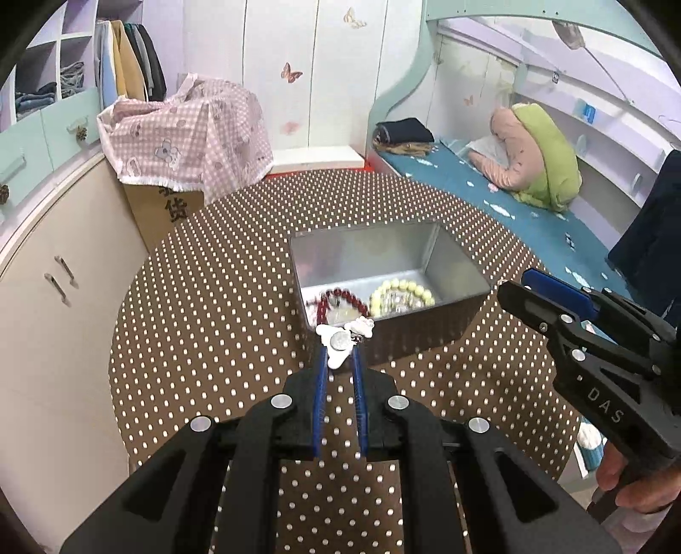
[INFO] distance camera to the spot at [208, 98]: 649 millimeters
[INFO] estimated depth of the white keychain charm @ [340, 345]: 128 millimeters
[INFO] z offset the spot at [151, 257] from the round polka-dot table @ [212, 298]: 38 millimeters
[INFO] farther from viewpoint the metal tin box @ [460, 272] vs the pink checked cloth @ [187, 136]: the pink checked cloth
[INFO] distance from camera to the spot at [236, 171]: 898 millimeters
[INFO] viewer distance to the spot at [498, 337]: 231 millimeters
[INFO] the blue sheet @ [531, 212] depth from viewpoint: 1075 millimeters
[INFO] the spot at [480, 372] or the spot at [363, 59] in front: the spot at [480, 372]
